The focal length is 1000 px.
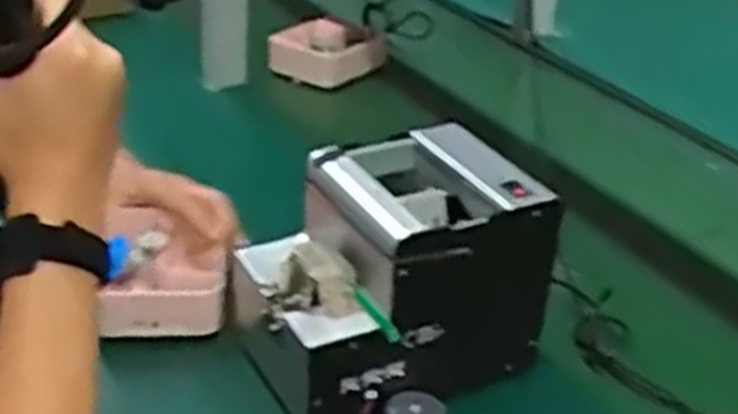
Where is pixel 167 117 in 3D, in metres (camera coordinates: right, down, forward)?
(-0.223, -0.100, 1.094)

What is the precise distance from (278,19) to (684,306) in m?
0.584

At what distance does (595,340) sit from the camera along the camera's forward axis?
29.07 inches

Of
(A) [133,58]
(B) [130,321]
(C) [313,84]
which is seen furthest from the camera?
(C) [313,84]

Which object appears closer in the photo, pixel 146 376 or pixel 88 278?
pixel 88 278

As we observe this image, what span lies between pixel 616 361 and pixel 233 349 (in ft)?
0.902

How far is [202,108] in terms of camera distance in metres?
1.127

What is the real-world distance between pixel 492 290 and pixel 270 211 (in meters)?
0.644

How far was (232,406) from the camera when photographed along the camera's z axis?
29.12 inches

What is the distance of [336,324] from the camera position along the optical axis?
621 mm

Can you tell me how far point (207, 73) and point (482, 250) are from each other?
0.560 meters

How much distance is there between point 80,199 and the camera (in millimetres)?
535

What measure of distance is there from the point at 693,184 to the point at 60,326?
719 mm

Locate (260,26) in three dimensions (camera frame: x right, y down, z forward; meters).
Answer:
(-0.123, -0.205, 1.135)

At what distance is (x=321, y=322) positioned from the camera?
622 mm

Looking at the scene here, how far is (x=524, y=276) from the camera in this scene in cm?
66.6

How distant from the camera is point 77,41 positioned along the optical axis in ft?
1.674

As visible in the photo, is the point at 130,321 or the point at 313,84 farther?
the point at 313,84

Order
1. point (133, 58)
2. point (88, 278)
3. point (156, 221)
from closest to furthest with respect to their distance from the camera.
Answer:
point (88, 278), point (156, 221), point (133, 58)

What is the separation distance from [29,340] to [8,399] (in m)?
0.031

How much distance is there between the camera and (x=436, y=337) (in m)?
0.648

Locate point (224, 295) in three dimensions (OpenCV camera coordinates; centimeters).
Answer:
(-10.7, 6.5, 72.8)

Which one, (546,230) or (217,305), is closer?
(546,230)
